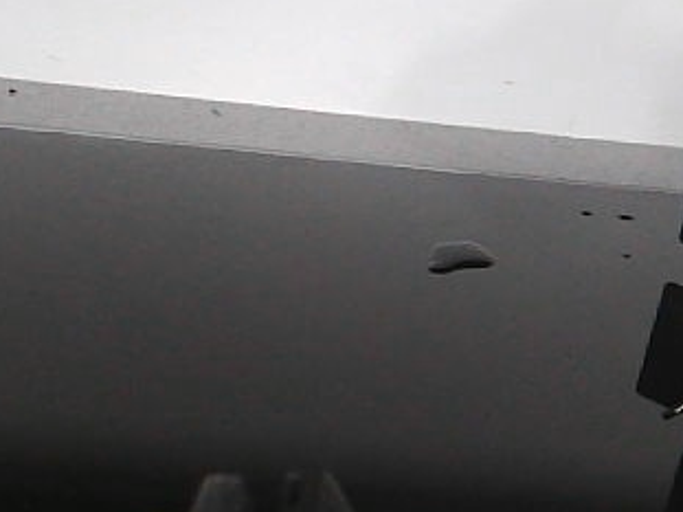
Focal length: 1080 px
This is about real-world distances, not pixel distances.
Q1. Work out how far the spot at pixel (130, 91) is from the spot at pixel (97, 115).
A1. 0.049 m

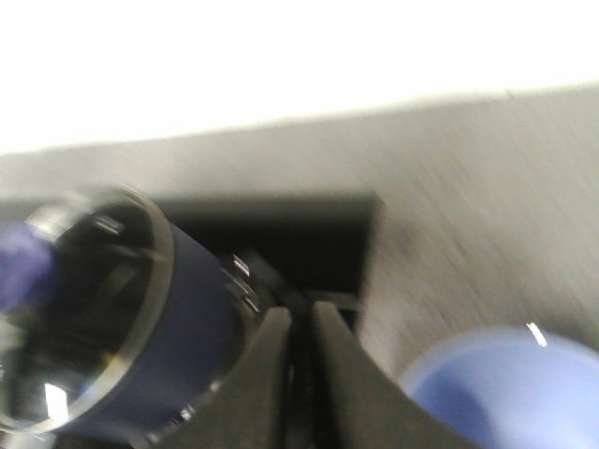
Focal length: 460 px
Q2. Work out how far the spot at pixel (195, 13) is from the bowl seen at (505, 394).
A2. 0.400 m

